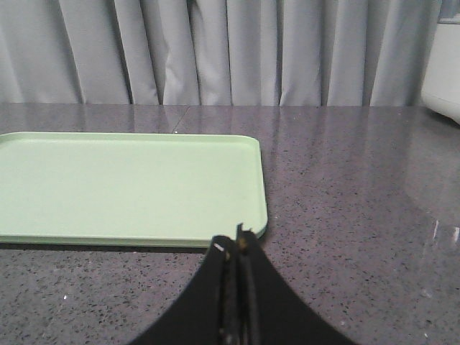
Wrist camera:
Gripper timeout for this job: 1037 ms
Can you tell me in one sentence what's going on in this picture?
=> A dark gripper points toward a pale green tray sitting on a speckled dark countertop, with a light-coloured wall behind and part of a white object at the right edge.
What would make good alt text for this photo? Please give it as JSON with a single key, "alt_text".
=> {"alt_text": "Gripper's view of a shallow light green tray on a speckled dark counter"}
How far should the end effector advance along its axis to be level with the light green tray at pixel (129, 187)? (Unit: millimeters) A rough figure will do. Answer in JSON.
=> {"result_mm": 246}
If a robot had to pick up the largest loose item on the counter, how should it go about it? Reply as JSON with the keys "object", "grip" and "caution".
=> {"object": "light green tray", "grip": "pinch the raised rim at one edge", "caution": "lift slowly and keep it level so it doesn't tip or slide"}
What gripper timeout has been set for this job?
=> 1037 ms
